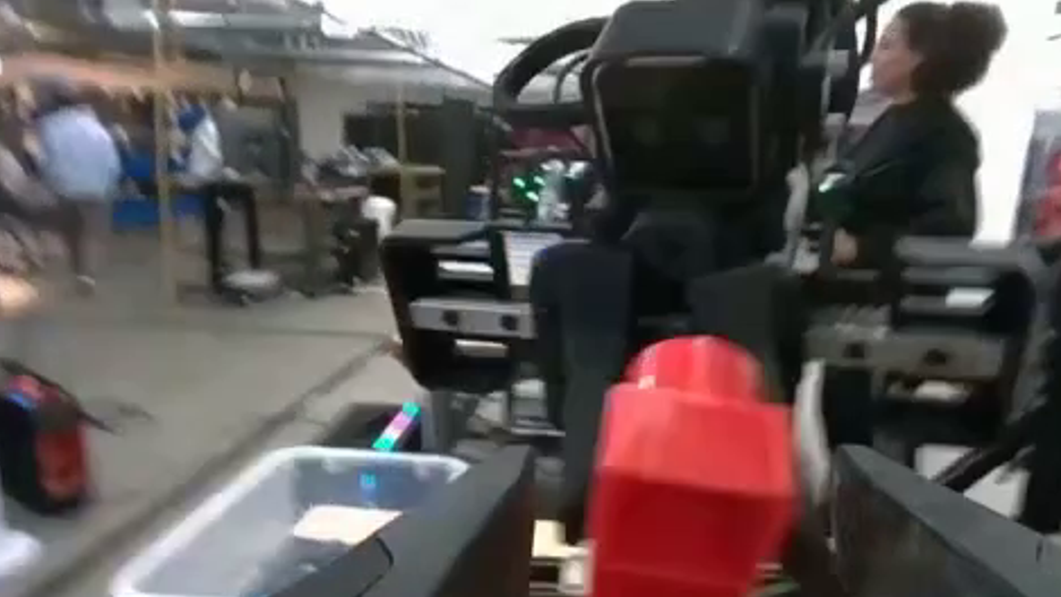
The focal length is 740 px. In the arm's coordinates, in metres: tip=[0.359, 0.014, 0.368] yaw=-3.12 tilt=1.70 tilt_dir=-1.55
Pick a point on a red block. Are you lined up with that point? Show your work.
Red block: pixel (682, 491)
Going straight down, the gripper lands at: (692, 485)
Gap right in the image: about -0.002 m
Gap up in the image: about -0.001 m
Image right, in the arm's axes = (cos(yaw), sin(yaw)) = (cos(-3.12), sin(-3.12)) = (-1.000, -0.022)
Image up, in the arm's axes = (-sin(yaw), cos(yaw)) = (0.022, -1.000)
Move = gap right * image right + gap up * image up = -0.002 * (-1.000, -0.022) + (-0.001) * (0.022, -1.000) = (0.002, 0.001) m
New position = tip + move = (0.359, 0.014) + (0.002, 0.001) = (0.361, 0.015) m
Length of the move = sqrt(0.002^2 + 0.001^2) = 0.002 m
Lined up (within 0.02 m)? 0.002 < 0.02, so yes
